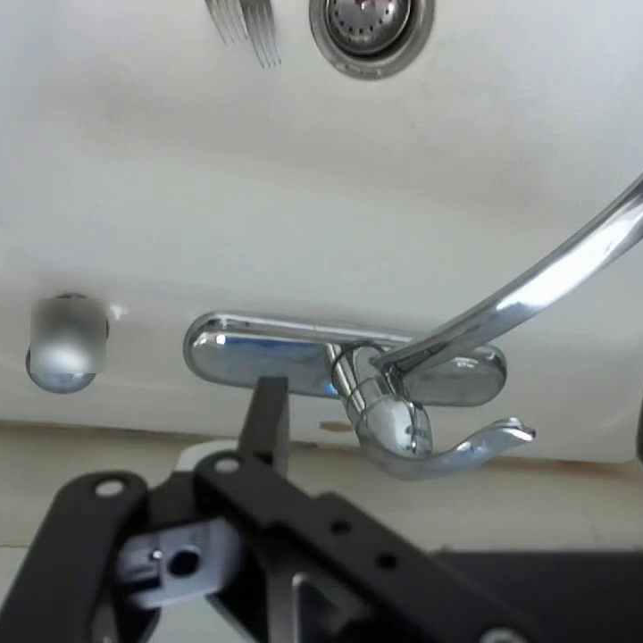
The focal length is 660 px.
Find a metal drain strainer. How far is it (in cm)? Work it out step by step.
Position in the image: (363, 28)
Endpoints: (328, 28), (405, 28)
Size in pixels = 405 - 328 = 77 px
Physical size: about 7.0 cm
Distance = focal length * physical size / size in pixels = 660 * 7.0 / 77 = 60.0 cm
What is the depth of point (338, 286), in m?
0.486
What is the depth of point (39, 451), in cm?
46.2
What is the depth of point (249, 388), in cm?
48.3
